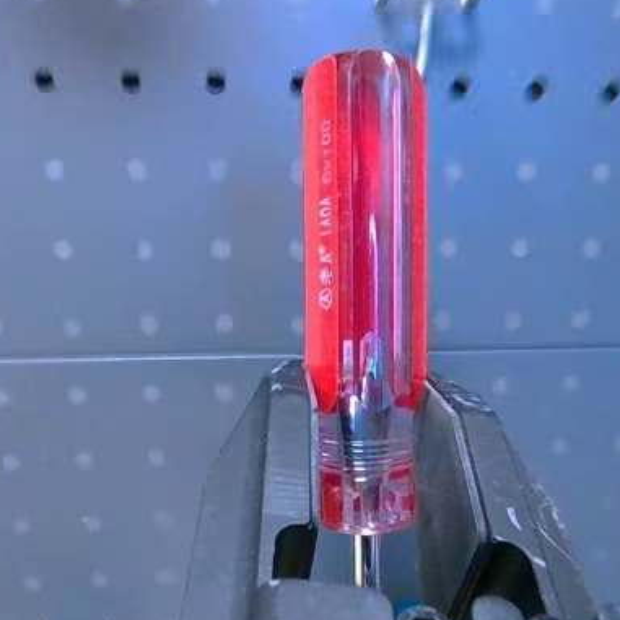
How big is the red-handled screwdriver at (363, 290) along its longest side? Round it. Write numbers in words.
nine centimetres
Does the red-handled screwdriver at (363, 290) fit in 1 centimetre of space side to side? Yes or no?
no
